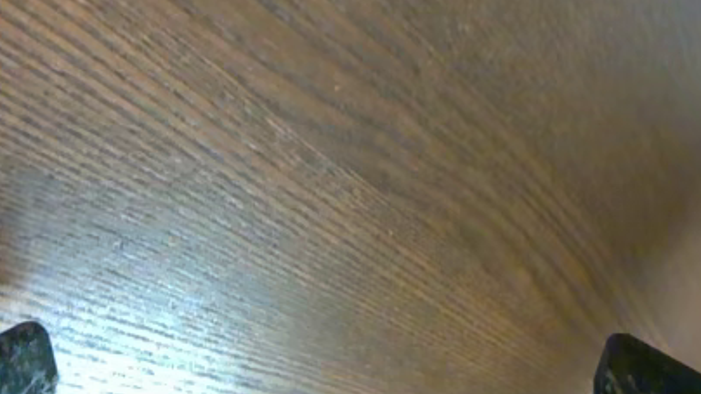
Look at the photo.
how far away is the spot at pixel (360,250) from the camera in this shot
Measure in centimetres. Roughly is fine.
16

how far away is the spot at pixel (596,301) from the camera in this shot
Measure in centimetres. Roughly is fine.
27

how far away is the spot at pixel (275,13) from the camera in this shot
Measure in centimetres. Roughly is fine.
11

